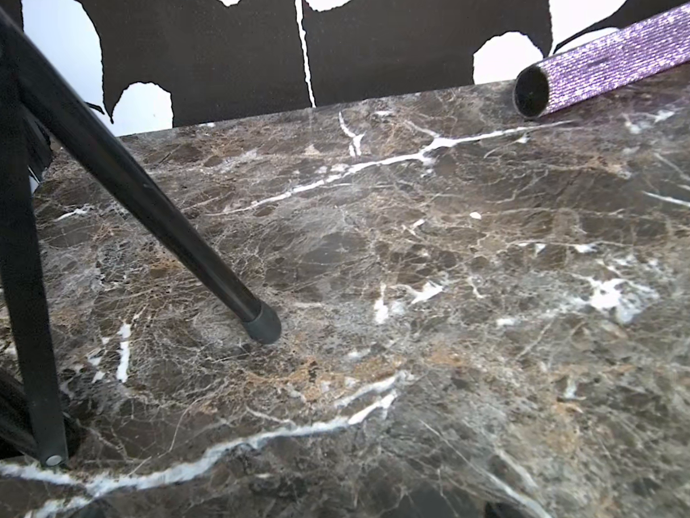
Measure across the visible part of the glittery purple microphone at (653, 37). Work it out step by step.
True span ≈ 4.2 cm
Edge pixels: (646, 19), (667, 69)
Apparent span = √((667 − 646)² + (69 − 19)²) = 54 px
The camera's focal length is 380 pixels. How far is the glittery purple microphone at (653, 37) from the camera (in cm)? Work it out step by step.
Distance from the camera = focal length × true span ÷ apparent span = 380 × 4.2 ÷ 54 = 29.6 cm
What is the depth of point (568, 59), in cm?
28.5
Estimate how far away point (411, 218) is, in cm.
25.5
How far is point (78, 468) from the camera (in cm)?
17.9
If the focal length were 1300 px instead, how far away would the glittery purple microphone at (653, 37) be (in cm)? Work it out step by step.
Distance from the camera = focal length × true span ÷ apparent span = 1300 × 4.2 ÷ 54 = 101.1 cm
